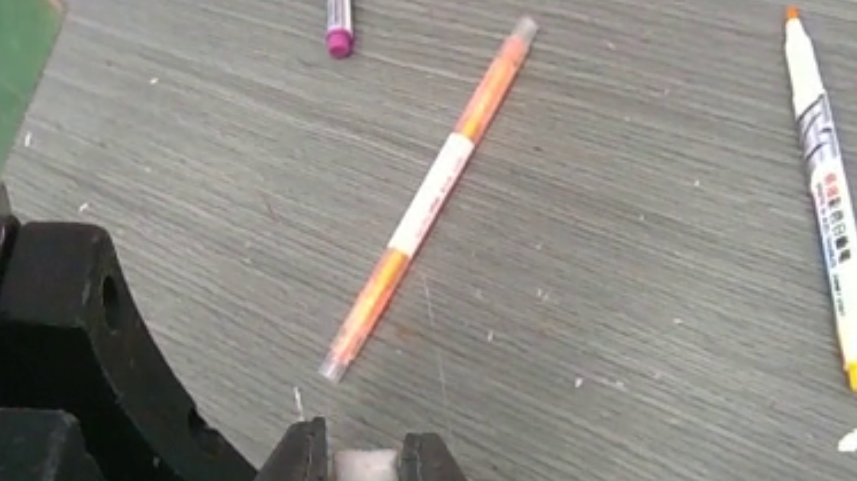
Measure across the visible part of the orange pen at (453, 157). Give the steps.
Actual size ≈ 15.4 cm
Endpoints: (328, 379), (531, 20)
Size in pixels = √((531 - 328)² + (379 - 20)²) = 412 px
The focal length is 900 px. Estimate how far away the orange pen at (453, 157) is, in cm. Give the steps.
Depth = focal length · actual size / size in pixels = 900 · 15.4 / 412 = 33.6 cm
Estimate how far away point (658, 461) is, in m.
0.277
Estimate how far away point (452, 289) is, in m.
0.319
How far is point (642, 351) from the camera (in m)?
0.289
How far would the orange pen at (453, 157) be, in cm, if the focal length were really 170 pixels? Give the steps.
Depth = focal length · actual size / size in pixels = 170 · 15.4 / 412 = 6.4 cm
